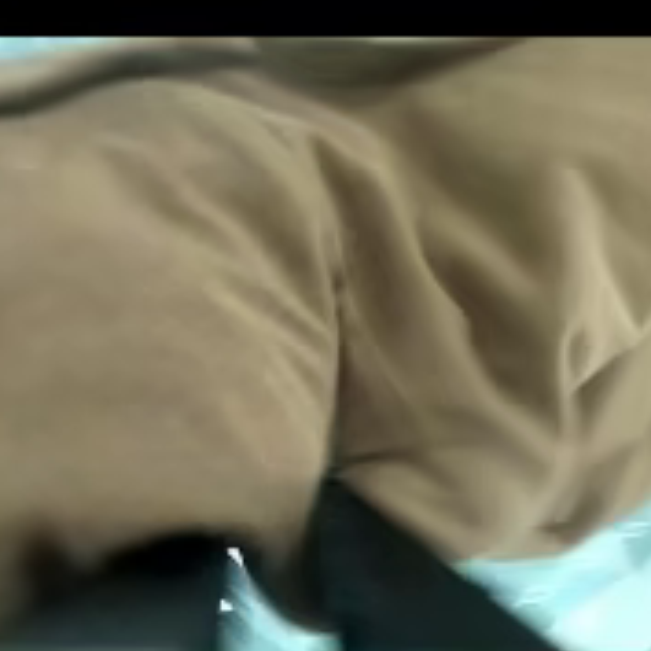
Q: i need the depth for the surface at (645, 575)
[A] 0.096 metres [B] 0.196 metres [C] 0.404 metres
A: C
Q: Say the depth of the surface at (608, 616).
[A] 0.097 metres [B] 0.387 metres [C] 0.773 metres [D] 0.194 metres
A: B
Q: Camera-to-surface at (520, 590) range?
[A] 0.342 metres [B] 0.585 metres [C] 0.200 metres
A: A
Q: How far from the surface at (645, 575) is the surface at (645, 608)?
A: 0.017 metres.
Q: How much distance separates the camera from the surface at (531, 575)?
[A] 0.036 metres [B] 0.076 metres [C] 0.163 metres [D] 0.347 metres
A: D
